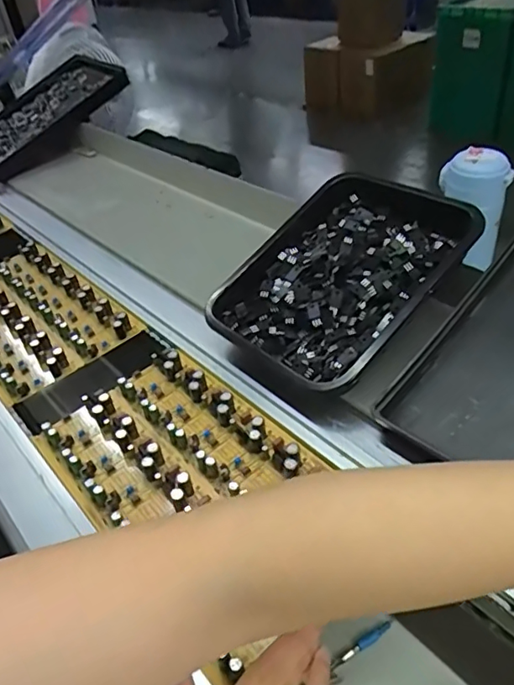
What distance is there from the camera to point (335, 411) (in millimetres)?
409

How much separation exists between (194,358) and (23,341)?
0.573ft

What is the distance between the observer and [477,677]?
1.206ft

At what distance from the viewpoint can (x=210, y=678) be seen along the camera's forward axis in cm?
27.6

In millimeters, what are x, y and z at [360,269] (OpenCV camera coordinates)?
(88, -61, 450)

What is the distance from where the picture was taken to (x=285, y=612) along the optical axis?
196 mm

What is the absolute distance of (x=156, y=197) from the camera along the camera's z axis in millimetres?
703

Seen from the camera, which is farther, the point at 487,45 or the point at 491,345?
the point at 487,45

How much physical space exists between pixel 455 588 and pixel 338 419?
203mm

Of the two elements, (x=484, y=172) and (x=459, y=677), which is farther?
(x=484, y=172)

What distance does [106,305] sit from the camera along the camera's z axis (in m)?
0.551

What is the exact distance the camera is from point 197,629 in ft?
0.607

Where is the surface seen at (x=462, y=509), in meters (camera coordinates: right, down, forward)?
(0.077, 0.063, 0.201)

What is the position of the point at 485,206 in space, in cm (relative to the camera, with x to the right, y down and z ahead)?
(25.2, -14.9, 58.6)

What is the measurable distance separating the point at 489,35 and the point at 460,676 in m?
2.659

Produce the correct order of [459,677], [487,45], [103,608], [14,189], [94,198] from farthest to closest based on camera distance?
[487,45]
[14,189]
[94,198]
[459,677]
[103,608]

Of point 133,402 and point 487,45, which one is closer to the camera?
point 133,402

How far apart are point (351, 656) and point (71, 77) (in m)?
0.952

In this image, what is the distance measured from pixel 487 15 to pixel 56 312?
8.326 ft

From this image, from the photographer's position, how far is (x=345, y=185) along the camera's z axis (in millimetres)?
512

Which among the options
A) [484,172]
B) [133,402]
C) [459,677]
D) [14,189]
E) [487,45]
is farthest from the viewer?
[487,45]

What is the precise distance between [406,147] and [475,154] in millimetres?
2268

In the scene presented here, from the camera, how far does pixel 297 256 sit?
18.93 inches
